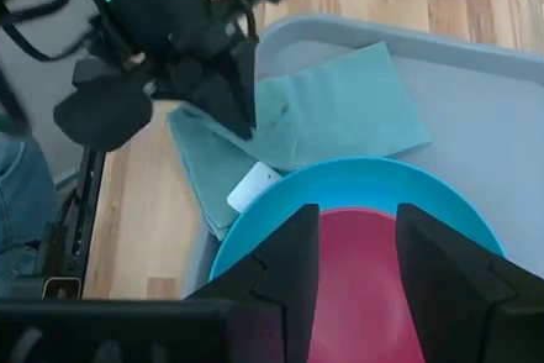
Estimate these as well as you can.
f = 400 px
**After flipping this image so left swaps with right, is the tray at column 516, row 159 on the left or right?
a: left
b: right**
a

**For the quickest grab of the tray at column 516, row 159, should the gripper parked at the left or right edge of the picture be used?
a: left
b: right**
b

